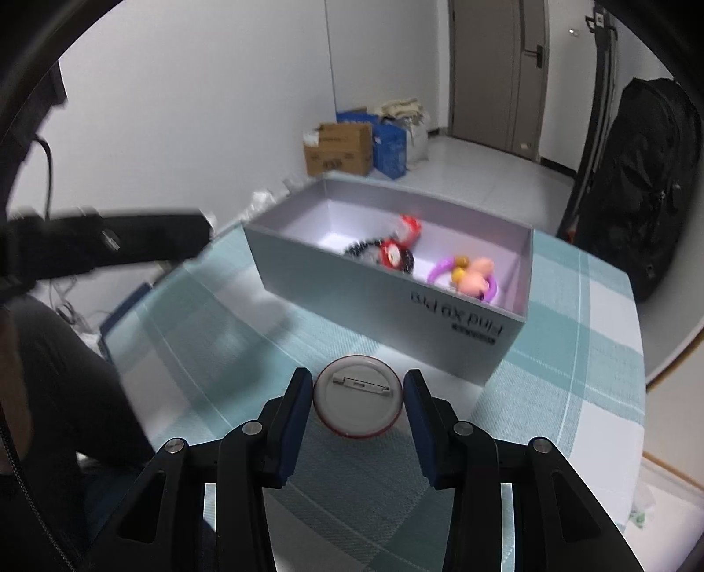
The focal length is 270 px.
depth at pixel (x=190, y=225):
7.8cm
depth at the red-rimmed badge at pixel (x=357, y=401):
11.6cm
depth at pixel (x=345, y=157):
97.4cm
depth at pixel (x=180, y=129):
60.1cm
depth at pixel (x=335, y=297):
16.3cm
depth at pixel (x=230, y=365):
16.4cm
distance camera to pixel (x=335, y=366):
12.8cm
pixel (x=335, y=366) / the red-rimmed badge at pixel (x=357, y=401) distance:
2.1cm
